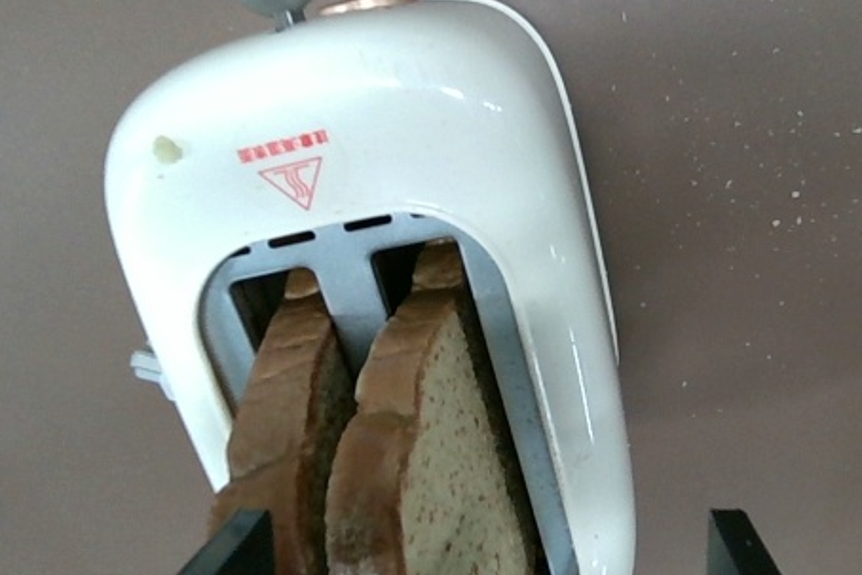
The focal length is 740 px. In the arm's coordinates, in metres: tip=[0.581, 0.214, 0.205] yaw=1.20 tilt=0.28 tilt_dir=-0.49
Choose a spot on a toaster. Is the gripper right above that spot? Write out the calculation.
Toaster: pixel (401, 181)
Where the gripper would land: (510, 393)
Offset right in the picture ~ -0.026 m
Offset up in the picture ~ 0.064 m
Picture right, in the arm's axes = (cos(yaw), sin(yaw)) = (cos(1.20), sin(1.20)) = (0.362, 0.932)
Picture up, in the arm's axes = (-sin(yaw), cos(yaw)) = (-0.932, 0.362)
Move = offset right * picture right + offset up * picture up = -0.026 * (0.362, 0.932) + 0.064 * (-0.932, 0.362) = (-0.069, -0.001) m
Target = tip + move = (0.581, 0.214) + (-0.069, -0.001) = (0.512, 0.213) m
Distance to move = sqrt((-0.069)**2 + (-0.001)**2) = 0.069 m
Lined up (within 0.02 m)? 0.069 >= 0.02, so no
